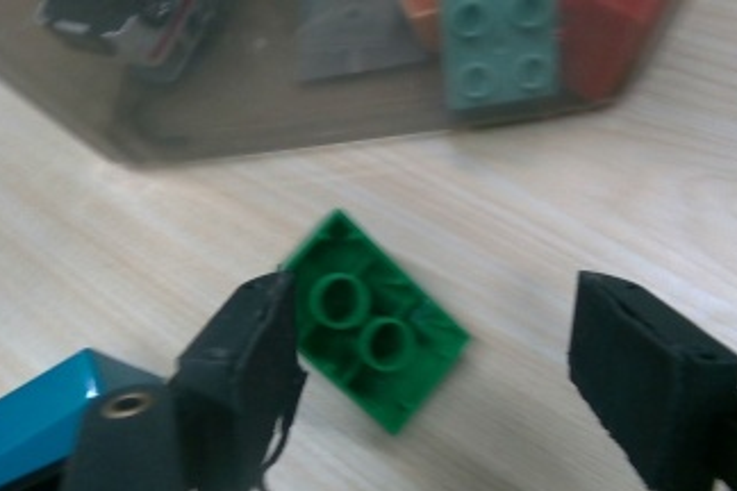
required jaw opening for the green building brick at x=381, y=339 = 3.2 cm
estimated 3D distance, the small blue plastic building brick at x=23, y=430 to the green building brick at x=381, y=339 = 8.2 cm
